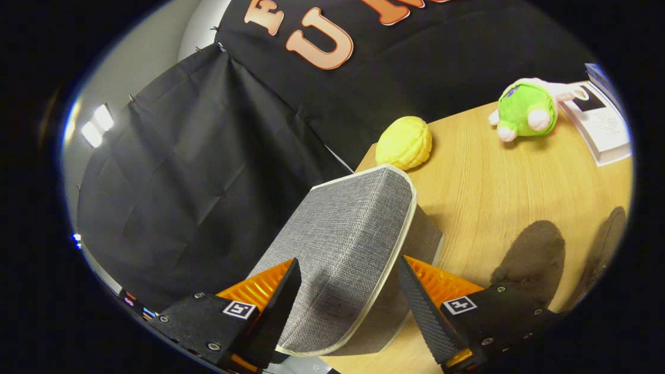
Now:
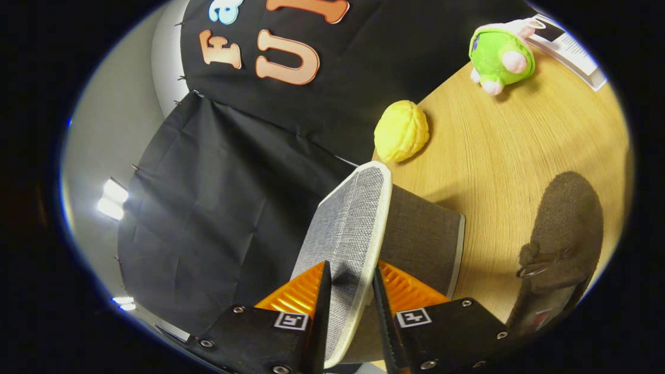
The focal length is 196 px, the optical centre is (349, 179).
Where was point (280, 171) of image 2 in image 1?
[267, 144]
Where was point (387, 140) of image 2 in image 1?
[390, 148]
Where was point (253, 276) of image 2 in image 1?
[206, 241]
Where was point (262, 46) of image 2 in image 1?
[305, 22]
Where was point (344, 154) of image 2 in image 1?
[334, 147]
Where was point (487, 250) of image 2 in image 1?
[458, 267]
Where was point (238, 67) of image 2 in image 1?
[272, 33]
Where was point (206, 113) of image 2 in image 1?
[219, 66]
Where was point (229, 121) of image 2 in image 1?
[238, 80]
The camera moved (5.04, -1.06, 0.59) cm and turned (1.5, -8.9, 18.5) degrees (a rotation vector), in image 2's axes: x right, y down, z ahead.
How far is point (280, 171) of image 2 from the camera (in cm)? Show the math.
Same point in image 1: (267, 144)
Lens distortion: too large to triangulate
Depth ≈ 97.6 cm
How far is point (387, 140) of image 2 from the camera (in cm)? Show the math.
Same point in image 1: (390, 148)
Lens distortion: too large to triangulate
Depth ≈ 44.1 cm
